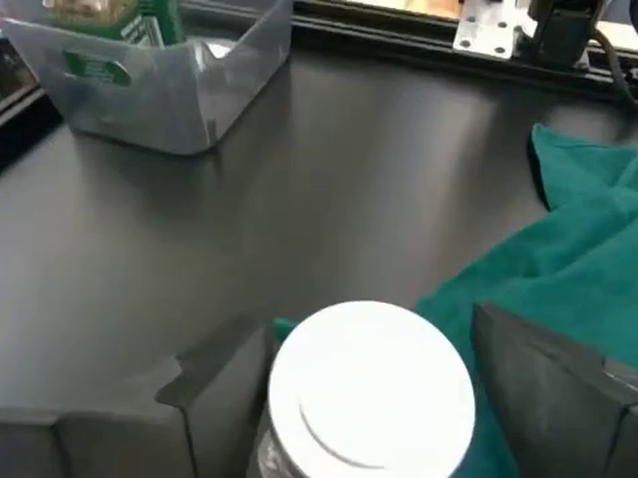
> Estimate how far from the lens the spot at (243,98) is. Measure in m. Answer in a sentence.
In this image, the depth of the spot at (243,98) is roughly 0.332 m.
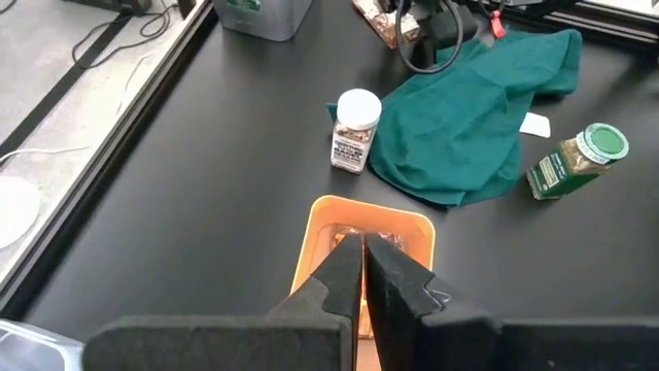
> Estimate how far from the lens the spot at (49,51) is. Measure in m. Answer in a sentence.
In this image, the depth of the spot at (49,51) is roughly 1.598 m.
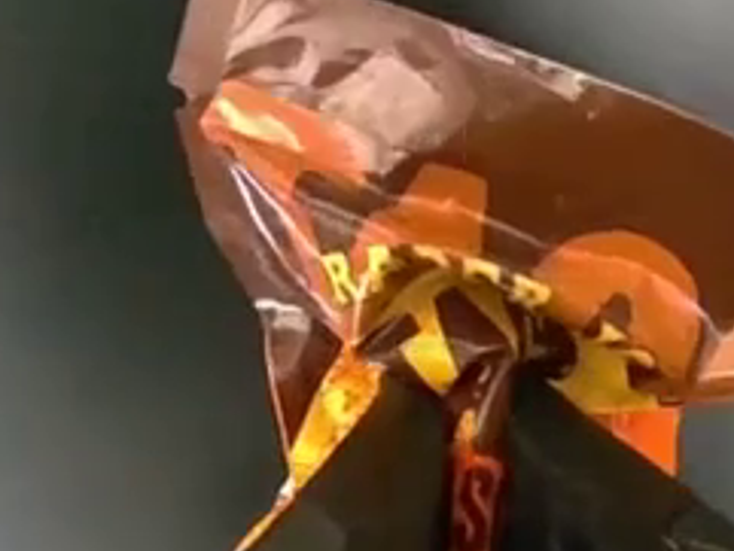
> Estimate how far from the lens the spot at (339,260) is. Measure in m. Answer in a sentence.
In this image, the depth of the spot at (339,260) is roughly 0.100 m.
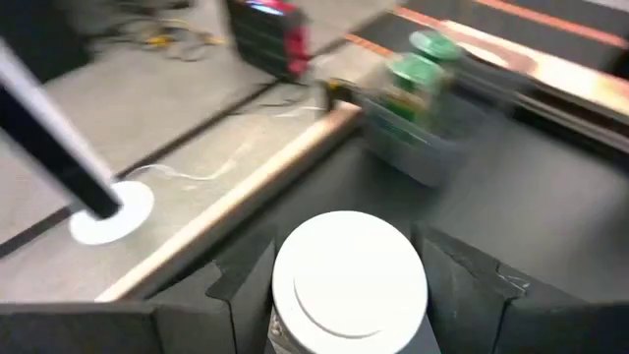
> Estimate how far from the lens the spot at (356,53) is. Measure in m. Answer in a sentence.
In this image, the depth of the spot at (356,53) is roughly 2.059 m.
